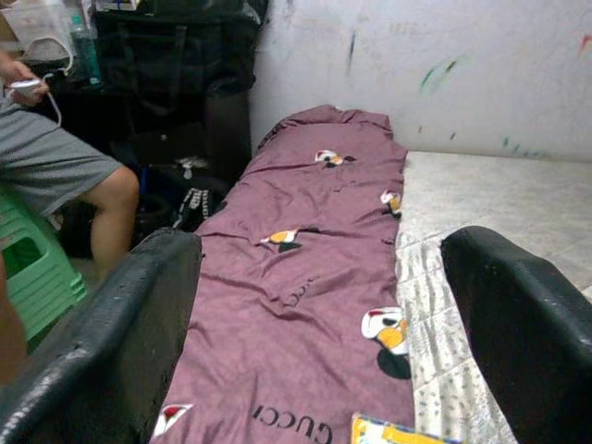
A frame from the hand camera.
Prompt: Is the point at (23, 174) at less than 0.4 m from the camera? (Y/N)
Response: N.

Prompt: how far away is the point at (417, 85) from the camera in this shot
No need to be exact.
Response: About 1.31 m.

